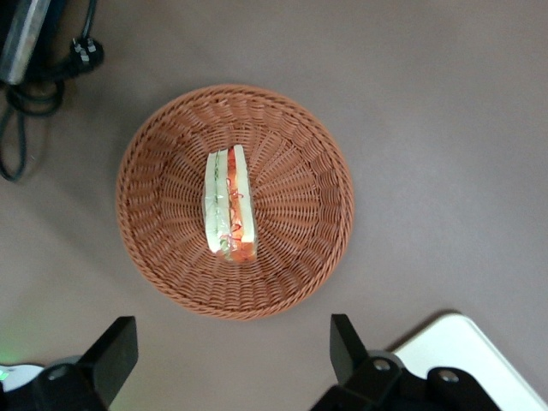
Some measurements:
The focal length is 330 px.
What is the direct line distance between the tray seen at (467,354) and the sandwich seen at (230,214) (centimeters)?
Around 41.0 cm.
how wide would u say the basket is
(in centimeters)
Around 28.8 cm.
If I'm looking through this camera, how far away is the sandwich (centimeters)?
Around 35.1 cm.
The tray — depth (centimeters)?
Around 48.3 cm.
